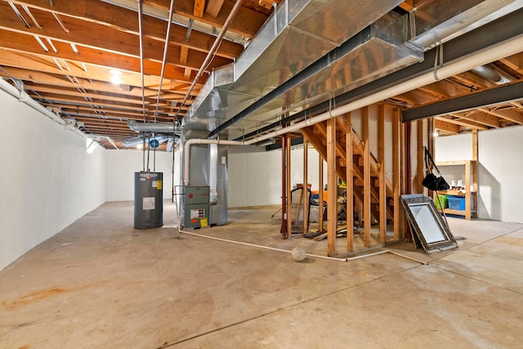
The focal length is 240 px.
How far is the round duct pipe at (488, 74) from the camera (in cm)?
250.6
